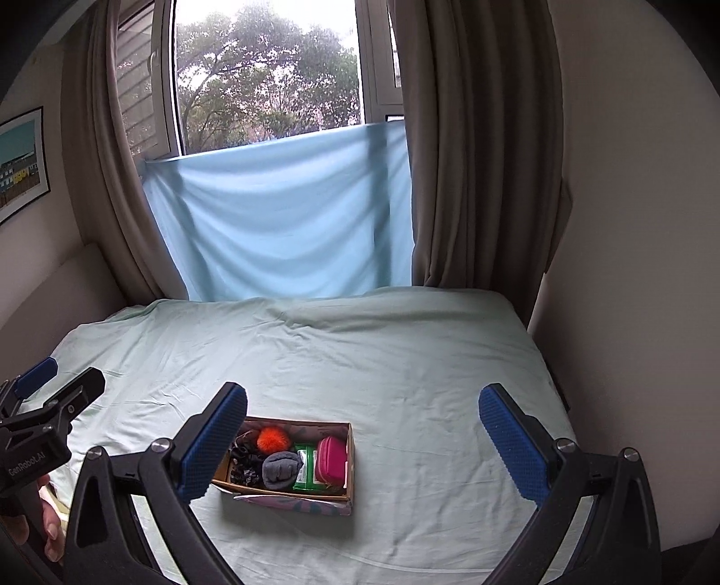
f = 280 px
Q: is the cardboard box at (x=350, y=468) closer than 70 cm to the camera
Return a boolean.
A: True
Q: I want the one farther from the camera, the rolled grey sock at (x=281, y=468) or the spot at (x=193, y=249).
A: spot at (x=193, y=249)
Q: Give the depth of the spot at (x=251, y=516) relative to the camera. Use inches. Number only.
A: 16.9
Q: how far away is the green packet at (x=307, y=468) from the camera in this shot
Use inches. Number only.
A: 19.2
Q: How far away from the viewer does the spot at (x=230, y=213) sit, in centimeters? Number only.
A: 107.1
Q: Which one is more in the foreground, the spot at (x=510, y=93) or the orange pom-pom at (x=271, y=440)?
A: orange pom-pom at (x=271, y=440)
